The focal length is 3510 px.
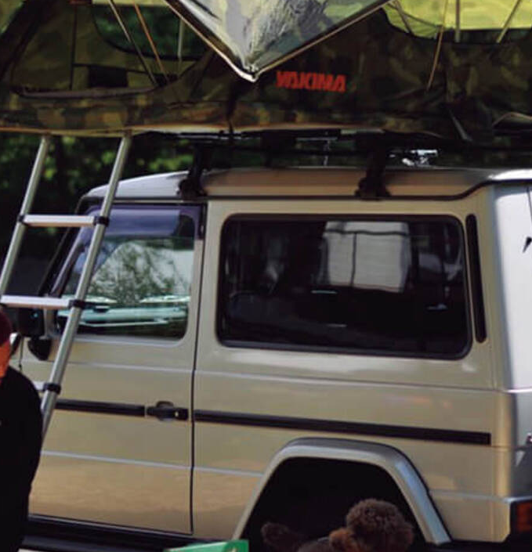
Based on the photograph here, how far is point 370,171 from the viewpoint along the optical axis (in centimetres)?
1507

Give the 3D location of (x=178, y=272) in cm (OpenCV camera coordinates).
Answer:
(-41, -2, 1643)

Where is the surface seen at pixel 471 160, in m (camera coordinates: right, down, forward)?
(3.10, -1.74, 53.10)

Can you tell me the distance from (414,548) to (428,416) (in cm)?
54

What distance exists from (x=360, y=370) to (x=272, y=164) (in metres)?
1.93

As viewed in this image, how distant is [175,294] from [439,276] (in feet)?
6.68

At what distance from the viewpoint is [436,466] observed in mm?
14252

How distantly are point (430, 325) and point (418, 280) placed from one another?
0.27 meters

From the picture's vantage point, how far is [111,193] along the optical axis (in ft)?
52.1

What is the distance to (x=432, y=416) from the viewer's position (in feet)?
46.9

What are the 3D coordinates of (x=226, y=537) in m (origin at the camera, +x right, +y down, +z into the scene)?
(-0.18, 1.18, 15.79)

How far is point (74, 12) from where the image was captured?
1827 cm

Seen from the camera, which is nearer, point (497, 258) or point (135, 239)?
point (497, 258)

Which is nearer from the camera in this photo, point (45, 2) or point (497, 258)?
point (497, 258)

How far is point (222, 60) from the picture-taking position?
1486 centimetres

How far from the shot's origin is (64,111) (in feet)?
53.3

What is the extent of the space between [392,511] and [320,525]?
156cm

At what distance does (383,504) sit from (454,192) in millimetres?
1571

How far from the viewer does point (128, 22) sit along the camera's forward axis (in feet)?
189

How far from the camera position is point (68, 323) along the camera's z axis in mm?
15718
